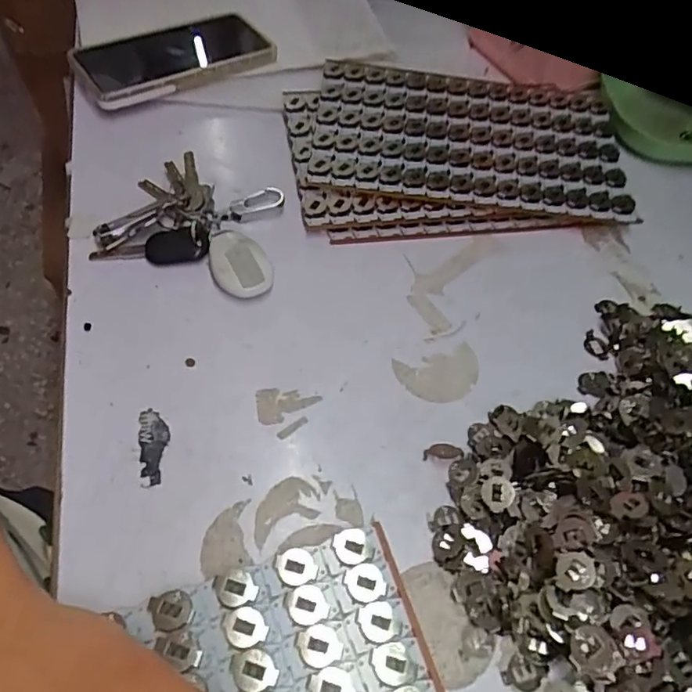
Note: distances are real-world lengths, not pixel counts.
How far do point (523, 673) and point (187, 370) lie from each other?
239 mm

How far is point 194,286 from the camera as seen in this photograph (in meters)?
0.38

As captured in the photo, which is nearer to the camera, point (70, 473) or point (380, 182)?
point (70, 473)

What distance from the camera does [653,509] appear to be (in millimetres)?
273

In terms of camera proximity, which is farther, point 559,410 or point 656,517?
point 559,410

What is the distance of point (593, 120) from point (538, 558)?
14.42 inches

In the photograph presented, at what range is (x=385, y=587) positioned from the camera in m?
0.28

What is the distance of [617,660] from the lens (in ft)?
0.83

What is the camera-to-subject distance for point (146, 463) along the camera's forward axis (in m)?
0.31

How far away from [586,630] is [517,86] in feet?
1.36

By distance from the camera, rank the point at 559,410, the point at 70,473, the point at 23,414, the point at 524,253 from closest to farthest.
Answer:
the point at 70,473, the point at 559,410, the point at 524,253, the point at 23,414

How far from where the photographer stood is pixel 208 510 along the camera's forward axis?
11.61 inches

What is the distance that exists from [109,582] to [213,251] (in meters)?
0.21

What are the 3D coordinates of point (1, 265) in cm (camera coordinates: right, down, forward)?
(-81.8, -19.1, 134.4)

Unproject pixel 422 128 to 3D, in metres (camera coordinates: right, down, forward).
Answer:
(0.060, -0.172, 0.447)

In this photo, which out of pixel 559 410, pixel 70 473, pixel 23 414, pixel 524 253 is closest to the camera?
pixel 70 473

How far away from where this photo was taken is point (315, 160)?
43.5 cm

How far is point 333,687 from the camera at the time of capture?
0.819ft

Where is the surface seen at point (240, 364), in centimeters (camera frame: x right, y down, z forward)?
(-6.4, 1.1, 34.5)

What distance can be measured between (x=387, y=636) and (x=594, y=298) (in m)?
0.26

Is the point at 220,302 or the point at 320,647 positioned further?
the point at 220,302

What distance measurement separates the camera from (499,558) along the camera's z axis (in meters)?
0.28

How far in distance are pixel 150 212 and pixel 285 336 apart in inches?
5.39
